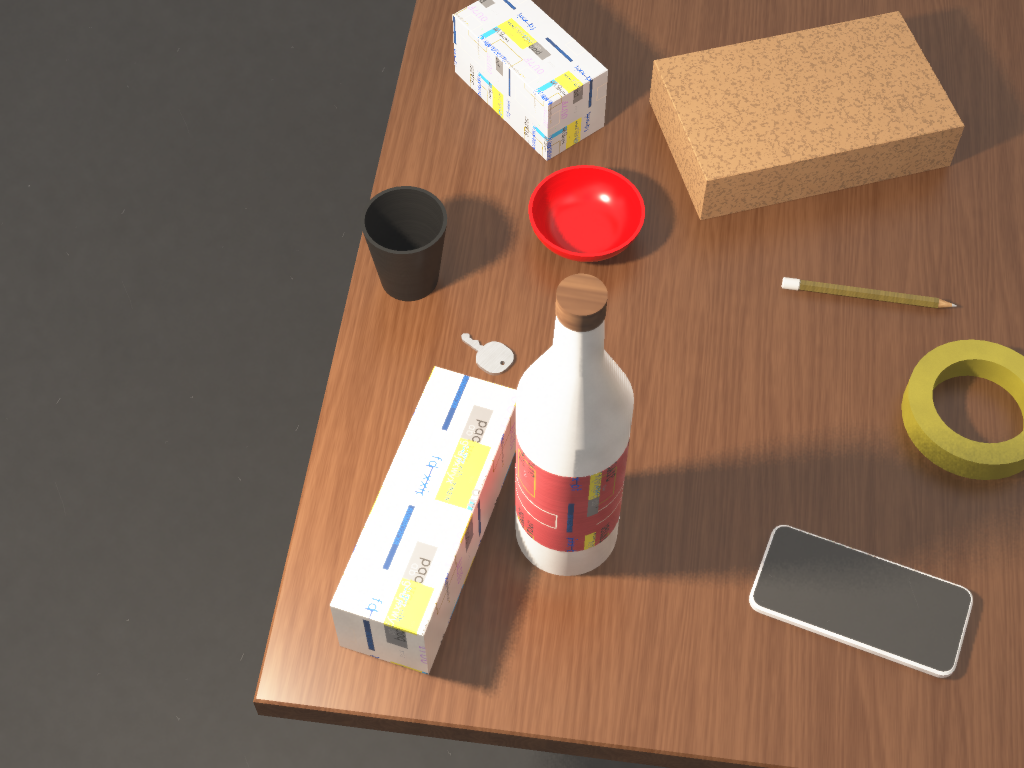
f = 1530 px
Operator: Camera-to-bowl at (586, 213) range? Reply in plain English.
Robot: It's 1.299 m away.
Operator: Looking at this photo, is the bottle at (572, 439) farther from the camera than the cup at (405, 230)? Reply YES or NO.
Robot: NO.
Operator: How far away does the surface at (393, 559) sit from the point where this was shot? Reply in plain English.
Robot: That's 1.052 m.
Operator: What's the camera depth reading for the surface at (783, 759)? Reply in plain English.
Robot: Somewhere near 1.049 m.
